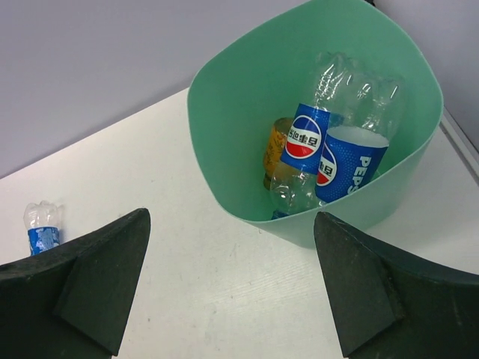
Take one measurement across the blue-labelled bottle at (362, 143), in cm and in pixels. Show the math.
True span ≈ 6.1 cm
Opposite edges: (327, 131), (385, 151)
Span in pixels = √((385 - 327)² + (151 - 131)²) = 61 px
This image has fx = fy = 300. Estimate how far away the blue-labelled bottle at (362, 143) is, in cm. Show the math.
Depth = focal length × true span / span in pixels = 300 × 6.1 / 61 = 30.0 cm
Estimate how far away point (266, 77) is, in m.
0.376
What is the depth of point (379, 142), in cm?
30.0
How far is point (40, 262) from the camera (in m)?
0.078
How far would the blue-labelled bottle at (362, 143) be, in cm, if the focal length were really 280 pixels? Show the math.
Depth = focal length × true span / span in pixels = 280 × 6.1 / 61 = 28.0 cm
